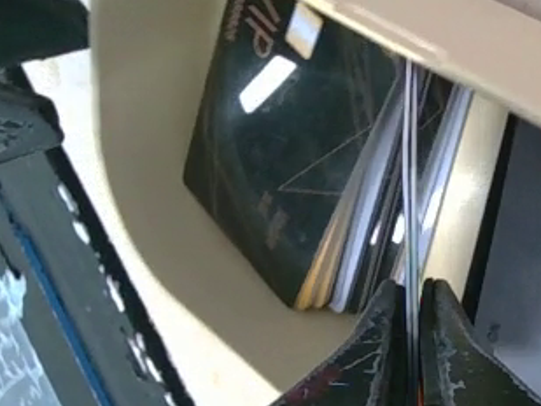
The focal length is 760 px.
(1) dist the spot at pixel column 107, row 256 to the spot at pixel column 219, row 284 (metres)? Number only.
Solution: 0.146
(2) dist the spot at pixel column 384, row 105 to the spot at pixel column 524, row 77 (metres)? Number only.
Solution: 0.049
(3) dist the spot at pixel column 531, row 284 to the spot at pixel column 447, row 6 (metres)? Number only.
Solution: 0.063
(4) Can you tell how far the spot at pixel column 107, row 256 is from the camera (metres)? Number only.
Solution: 0.352
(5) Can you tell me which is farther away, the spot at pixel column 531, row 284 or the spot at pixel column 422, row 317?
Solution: spot at pixel column 531, row 284
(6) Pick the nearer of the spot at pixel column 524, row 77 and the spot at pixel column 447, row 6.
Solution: spot at pixel column 524, row 77
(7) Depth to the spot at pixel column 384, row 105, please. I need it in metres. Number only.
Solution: 0.159
